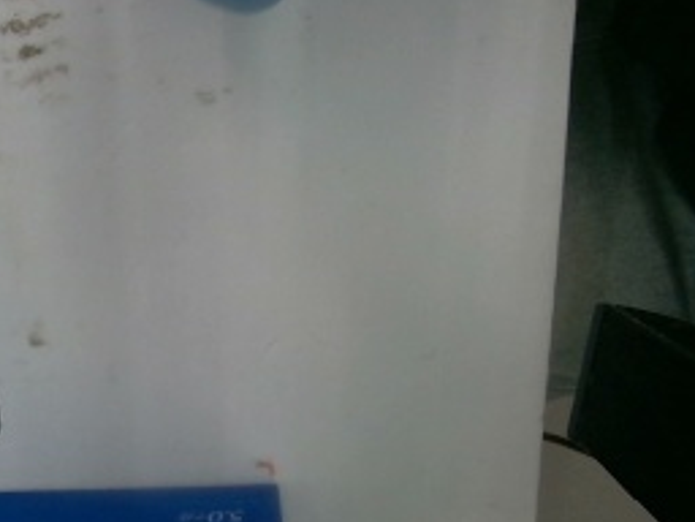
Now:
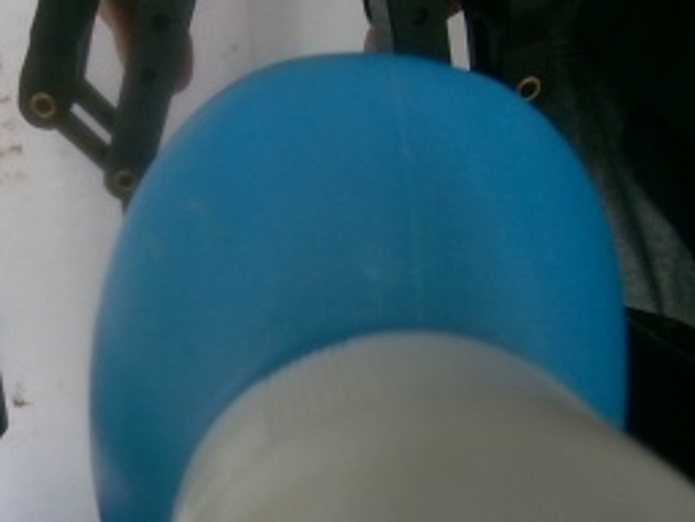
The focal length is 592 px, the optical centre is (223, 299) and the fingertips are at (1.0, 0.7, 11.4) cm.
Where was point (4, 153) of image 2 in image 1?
[49, 72]
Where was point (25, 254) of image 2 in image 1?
[60, 180]
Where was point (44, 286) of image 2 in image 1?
[76, 216]
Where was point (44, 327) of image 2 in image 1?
[71, 260]
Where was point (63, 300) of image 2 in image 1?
[94, 232]
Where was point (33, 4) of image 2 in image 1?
out of view
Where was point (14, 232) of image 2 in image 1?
[51, 156]
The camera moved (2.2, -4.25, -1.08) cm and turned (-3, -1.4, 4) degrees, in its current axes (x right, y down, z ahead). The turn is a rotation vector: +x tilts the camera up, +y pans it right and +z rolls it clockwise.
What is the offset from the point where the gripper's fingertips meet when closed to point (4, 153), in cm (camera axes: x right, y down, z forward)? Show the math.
Match in image 1: (49, 72)
Lens distortion: small
With the camera's turn undone = (49, 72) rotated by (3, 1.4, -4) degrees = (44, 50)
Disparity in y = 50 − 153 = -103 px
Pixels from centre = 50 − 299 = -249 px
Depth = (focal length × move down − pixels from centre × move ahead) ÷ disparity = (592 × (-4.25) − (-249) × (-1.08)) ÷ (-103) = (-2516 − 268.92) ÷ (-103) = -2784.92 ÷ (-103) = 27.0 cm
Right of the camera = (x − centre x) × depth ÷ focal length = (4 − 223) × 27.0 ÷ 592 = -10.0 cm
Down from the camera = (y − centre y) × depth ÷ focal length = (153 − 299) × 27.0 ÷ 592 = -6.7 cm
Offset = (right, down, depth) − fingertips = (-10.0, -6.7, 27.0) − (1.0, 0.7, 11.4) = (-11.0, -7.4, 15.6) cm
Between the fingers? no
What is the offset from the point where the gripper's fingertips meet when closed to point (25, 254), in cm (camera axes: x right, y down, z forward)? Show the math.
Match in image 1: (60, 180)
Lens distortion: small
With the camera's turn undone = (60, 180) rotated by (3, 1.4, -4) degrees = (65, 160)
Disparity in y = 160 − 254 = -94 px
Pixels from centre = 160 − 299 = -139 px
Depth = (focal length × move down − pixels from centre × move ahead) ÷ disparity = (592 × (-4.25) − (-139) × (-1.08)) ÷ (-94) = (-2516 − 150.12) ÷ (-94) = -2666.12 ÷ (-94) = 28.4 cm
Right of the camera = (x − centre x) × depth ÷ focal length = (25 − 223) × 28.4 ÷ 592 = -9.5 cm
Down from the camera = (y − centre y) × depth ÷ focal length = (254 − 299) × 28.4 ÷ 592 = -2.2 cm
Offset = (right, down, depth) − fingertips = (-9.5, -2.2, 28.4) − (1.0, 0.7, 11.4) = (-10.5, -2.9, 17.0) cm
Between the fingers? no
